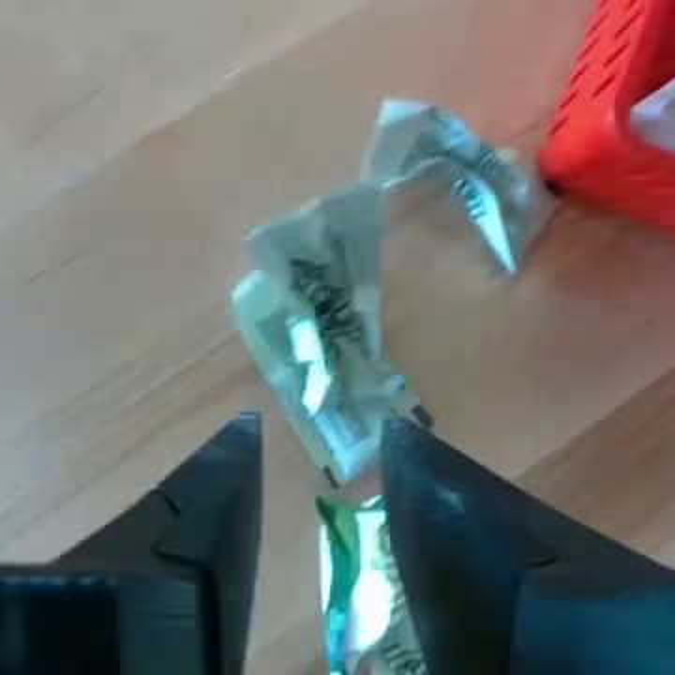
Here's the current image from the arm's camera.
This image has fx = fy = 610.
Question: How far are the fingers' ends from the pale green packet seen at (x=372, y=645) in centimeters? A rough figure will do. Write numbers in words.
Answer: eight centimetres

